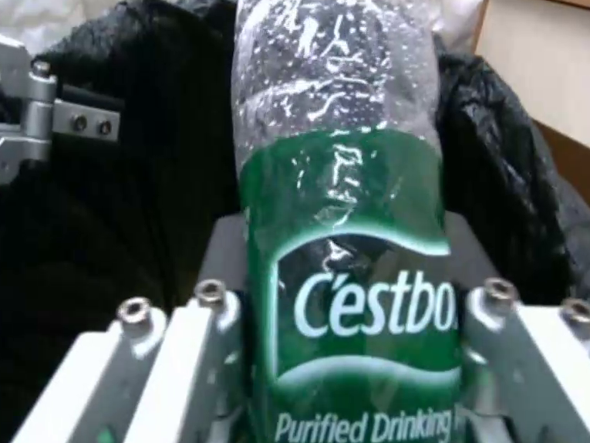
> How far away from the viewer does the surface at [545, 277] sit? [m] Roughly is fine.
0.13
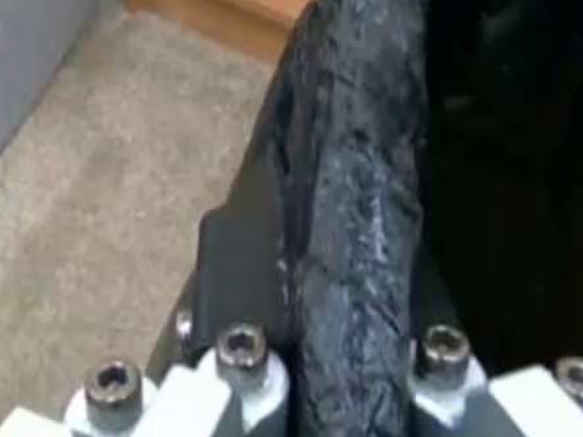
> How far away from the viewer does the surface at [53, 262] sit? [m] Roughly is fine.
0.59
